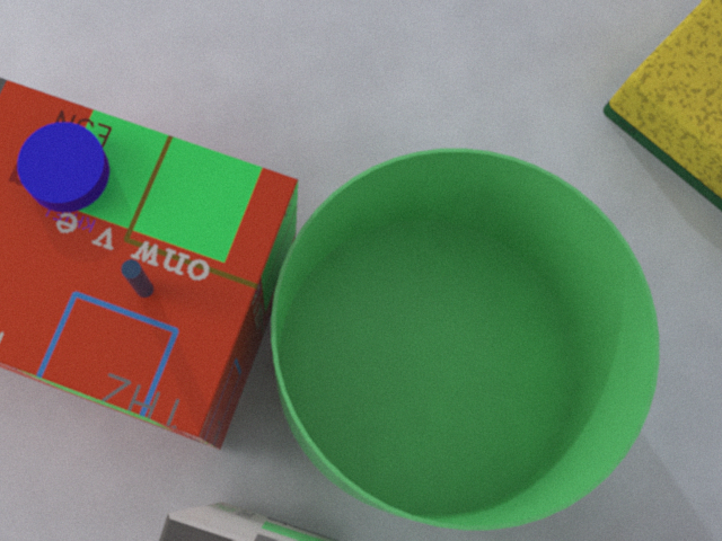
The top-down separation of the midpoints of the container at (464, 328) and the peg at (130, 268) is 9.2 centimeters.
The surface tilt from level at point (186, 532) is 0°.
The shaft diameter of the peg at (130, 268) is 0.5 centimeters.
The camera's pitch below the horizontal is 74°.
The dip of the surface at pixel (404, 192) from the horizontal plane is 90°.
